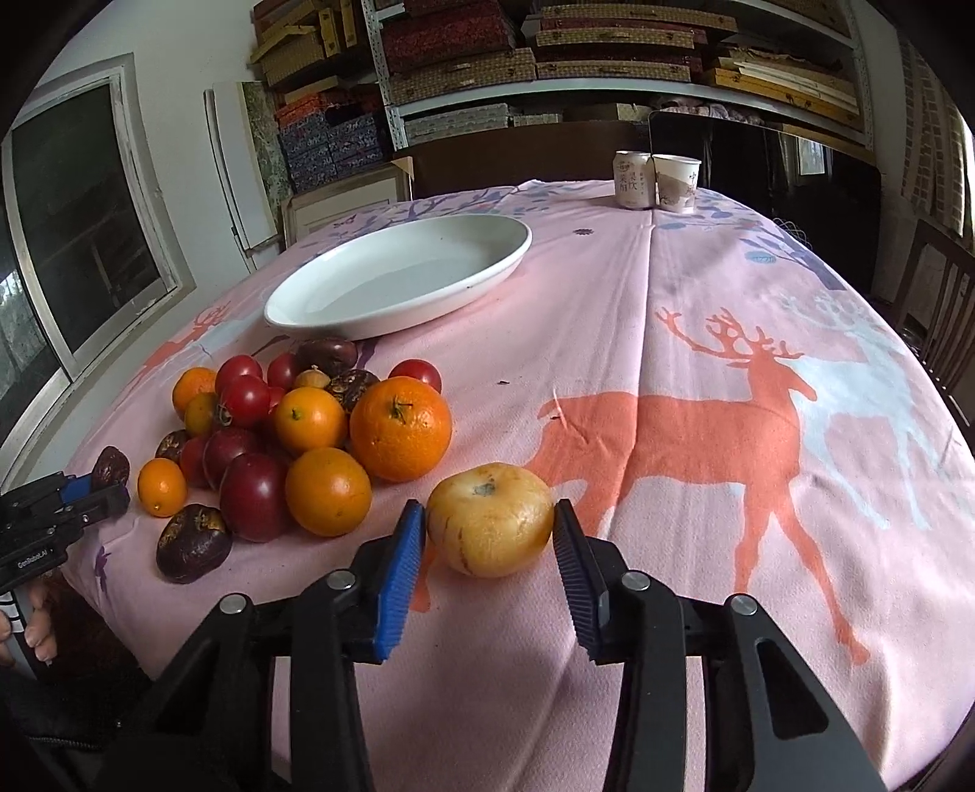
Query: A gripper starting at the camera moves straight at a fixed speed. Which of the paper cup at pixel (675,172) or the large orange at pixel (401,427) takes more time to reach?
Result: The paper cup
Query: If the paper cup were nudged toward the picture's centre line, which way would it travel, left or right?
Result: Left
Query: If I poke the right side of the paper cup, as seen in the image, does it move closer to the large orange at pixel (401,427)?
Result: Yes
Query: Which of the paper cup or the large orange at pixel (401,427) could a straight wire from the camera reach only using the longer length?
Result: The paper cup
